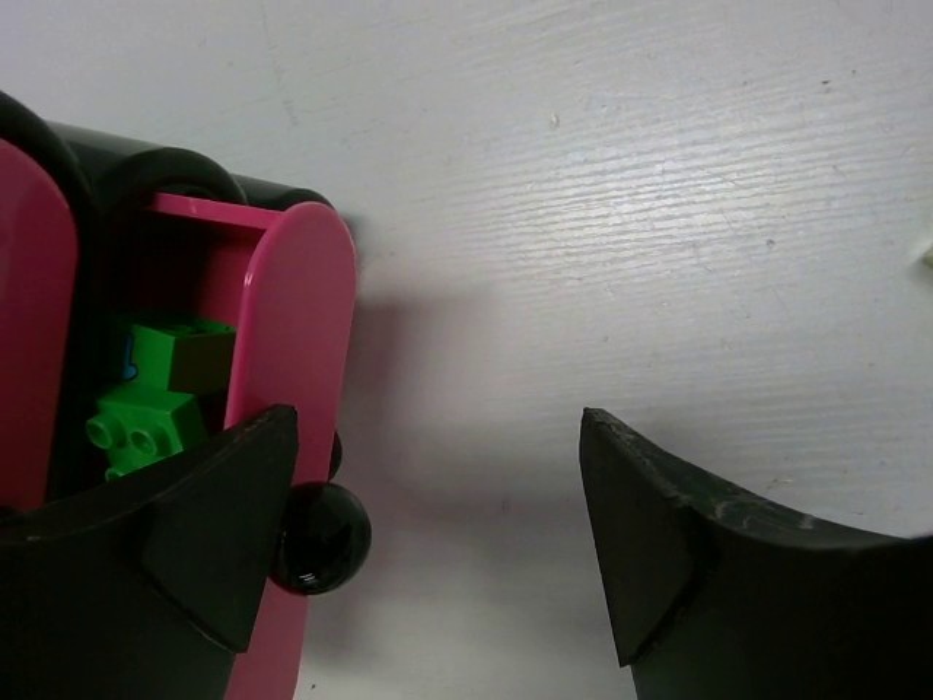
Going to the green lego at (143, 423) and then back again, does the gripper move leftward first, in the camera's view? Yes.
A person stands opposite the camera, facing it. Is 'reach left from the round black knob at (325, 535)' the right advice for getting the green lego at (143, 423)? No.
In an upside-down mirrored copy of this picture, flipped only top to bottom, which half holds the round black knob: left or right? Left.
